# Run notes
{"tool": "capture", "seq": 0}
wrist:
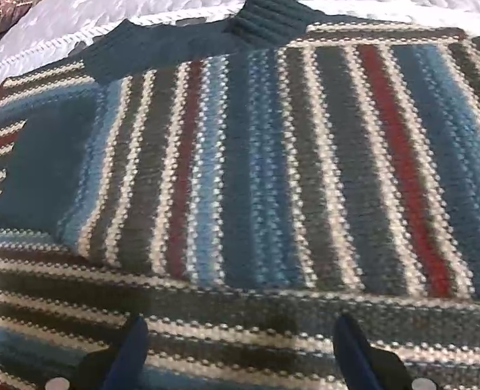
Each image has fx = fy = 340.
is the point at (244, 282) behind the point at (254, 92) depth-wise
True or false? False
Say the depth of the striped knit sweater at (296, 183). It's roughly 0.165 metres from the lens.
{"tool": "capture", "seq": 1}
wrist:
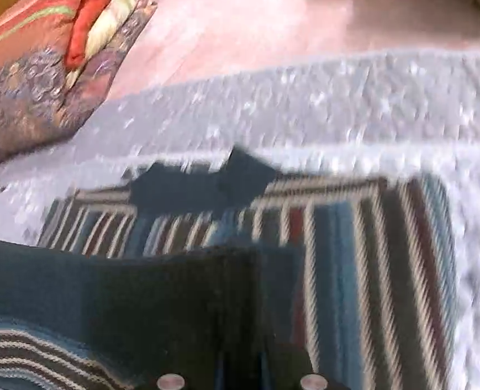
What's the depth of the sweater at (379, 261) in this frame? 0.239 metres, roughly.
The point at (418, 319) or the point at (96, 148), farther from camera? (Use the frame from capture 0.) My answer is the point at (96, 148).
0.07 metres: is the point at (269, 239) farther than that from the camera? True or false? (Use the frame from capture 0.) True
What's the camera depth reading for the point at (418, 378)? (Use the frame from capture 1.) Somewhere near 0.176 metres.
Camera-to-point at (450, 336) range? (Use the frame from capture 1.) 0.185 metres from the camera.
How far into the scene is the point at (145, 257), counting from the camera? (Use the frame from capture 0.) Depth: 0.163 metres.
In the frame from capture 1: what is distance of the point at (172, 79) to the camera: Maybe 0.550 metres.
